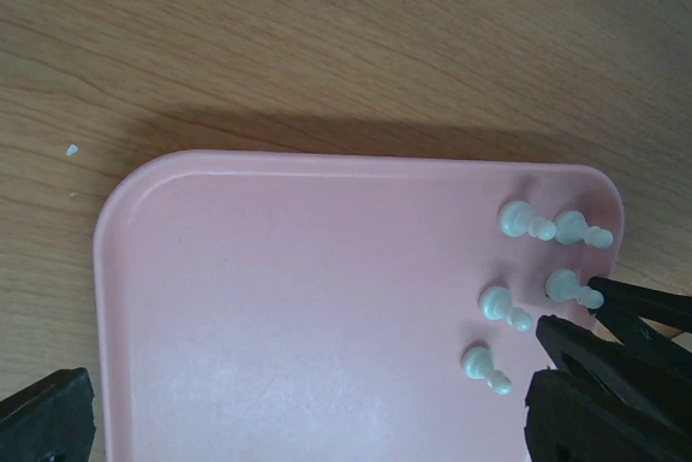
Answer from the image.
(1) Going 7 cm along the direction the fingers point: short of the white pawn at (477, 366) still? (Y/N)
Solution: Y
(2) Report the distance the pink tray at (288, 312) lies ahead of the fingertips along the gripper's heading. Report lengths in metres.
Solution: About 0.085 m
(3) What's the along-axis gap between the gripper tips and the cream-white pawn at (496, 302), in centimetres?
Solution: About 10.6 cm
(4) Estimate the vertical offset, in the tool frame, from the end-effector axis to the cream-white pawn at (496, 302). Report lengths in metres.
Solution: 0.047 m down
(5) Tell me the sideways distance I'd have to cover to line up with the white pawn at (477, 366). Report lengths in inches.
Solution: 3.1 in right
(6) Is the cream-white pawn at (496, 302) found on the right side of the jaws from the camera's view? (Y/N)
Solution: Y
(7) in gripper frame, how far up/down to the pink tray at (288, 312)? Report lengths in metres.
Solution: 0.038 m down
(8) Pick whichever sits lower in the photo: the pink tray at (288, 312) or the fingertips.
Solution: The fingertips
